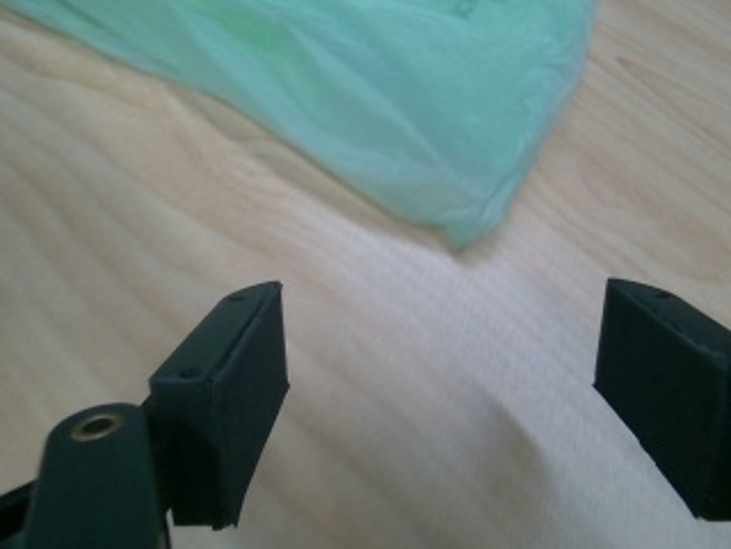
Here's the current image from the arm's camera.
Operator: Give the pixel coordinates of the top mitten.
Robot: No top mitten in this image.
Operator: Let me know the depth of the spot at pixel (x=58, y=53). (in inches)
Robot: 7.8 in.
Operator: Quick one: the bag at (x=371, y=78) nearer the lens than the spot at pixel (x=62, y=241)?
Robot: Nope.
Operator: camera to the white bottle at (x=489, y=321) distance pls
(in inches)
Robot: Not in view.
